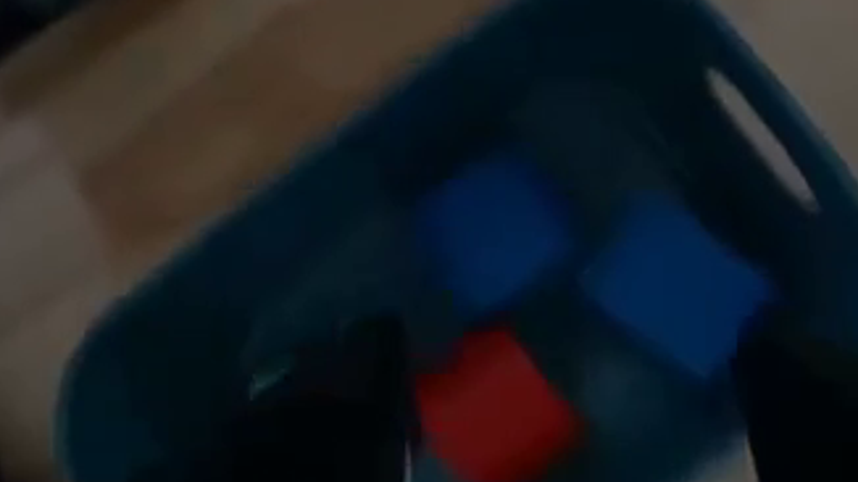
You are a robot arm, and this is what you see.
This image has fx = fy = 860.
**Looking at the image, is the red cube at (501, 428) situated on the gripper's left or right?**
left

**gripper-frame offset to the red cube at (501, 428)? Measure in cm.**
left: 1.3 cm, down: 5.8 cm, forward: 6.9 cm

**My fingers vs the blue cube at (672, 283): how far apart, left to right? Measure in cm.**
right: 2.6 cm

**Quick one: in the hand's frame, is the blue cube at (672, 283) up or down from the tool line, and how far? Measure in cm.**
down: 2.7 cm

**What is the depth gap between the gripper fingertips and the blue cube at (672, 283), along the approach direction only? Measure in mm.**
80 mm

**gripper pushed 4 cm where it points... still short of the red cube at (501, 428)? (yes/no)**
yes

